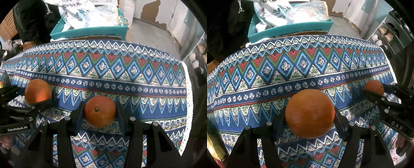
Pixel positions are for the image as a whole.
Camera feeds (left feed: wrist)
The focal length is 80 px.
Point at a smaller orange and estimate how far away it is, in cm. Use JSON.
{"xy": [100, 111], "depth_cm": 9.0}
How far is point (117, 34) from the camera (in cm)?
28.0
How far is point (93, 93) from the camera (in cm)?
15.9
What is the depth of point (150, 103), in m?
0.139
